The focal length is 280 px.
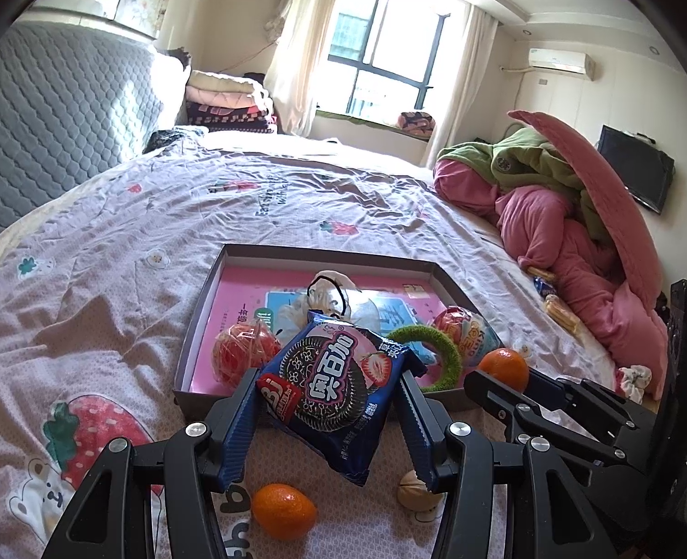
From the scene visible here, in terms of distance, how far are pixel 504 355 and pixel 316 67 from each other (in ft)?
9.094

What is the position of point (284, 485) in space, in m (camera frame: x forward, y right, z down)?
(0.131, -0.034, 0.121)

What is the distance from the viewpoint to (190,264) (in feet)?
1.063

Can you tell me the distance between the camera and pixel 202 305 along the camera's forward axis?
242 mm

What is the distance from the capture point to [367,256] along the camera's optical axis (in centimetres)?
38.4

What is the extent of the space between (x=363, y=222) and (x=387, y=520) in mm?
515

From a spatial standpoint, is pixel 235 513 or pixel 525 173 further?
pixel 525 173

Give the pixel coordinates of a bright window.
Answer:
(382,45)

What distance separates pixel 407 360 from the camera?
0.115 m

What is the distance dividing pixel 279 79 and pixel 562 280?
2.593 m

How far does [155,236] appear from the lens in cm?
34.4

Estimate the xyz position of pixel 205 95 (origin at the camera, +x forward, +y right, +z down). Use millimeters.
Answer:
(1370, -859, -1201)

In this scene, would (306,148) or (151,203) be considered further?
(306,148)

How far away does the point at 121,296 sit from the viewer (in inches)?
9.19

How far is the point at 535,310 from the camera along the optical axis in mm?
403

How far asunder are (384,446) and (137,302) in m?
0.281

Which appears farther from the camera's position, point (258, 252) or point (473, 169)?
point (473, 169)

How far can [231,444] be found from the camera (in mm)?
69
